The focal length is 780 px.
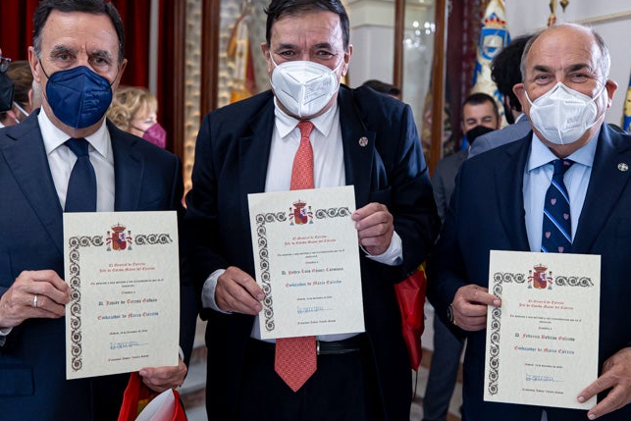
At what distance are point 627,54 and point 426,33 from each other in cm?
172

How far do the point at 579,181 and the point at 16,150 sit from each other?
1180 millimetres

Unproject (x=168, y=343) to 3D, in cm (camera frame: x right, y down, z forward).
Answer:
(-30, 27, 161)

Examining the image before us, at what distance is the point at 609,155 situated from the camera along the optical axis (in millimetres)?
1638

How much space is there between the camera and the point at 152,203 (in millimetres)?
1694

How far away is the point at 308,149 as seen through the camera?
5.96 ft

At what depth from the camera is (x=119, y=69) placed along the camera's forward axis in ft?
5.70

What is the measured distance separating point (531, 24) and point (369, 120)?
9.44 feet

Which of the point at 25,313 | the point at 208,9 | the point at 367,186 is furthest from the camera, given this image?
the point at 208,9

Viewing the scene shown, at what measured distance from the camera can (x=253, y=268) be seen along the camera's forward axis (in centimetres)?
177

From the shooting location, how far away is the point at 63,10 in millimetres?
1650

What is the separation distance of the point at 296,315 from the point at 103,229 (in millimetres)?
439

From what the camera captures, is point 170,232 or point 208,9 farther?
point 208,9

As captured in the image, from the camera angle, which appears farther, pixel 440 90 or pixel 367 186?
pixel 440 90

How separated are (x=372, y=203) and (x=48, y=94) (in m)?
0.71

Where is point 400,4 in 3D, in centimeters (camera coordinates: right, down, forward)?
(60, -144, 550)

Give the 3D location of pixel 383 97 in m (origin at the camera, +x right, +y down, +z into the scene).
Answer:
(0.16, -0.27, 1.90)

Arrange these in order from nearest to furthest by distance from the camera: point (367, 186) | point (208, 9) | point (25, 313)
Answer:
point (25, 313) → point (367, 186) → point (208, 9)

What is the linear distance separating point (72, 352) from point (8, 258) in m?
0.23

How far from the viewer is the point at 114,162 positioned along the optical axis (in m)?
1.70

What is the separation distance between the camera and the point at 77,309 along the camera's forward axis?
1514 millimetres

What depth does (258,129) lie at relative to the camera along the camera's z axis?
6.13ft

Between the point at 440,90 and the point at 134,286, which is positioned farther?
the point at 440,90
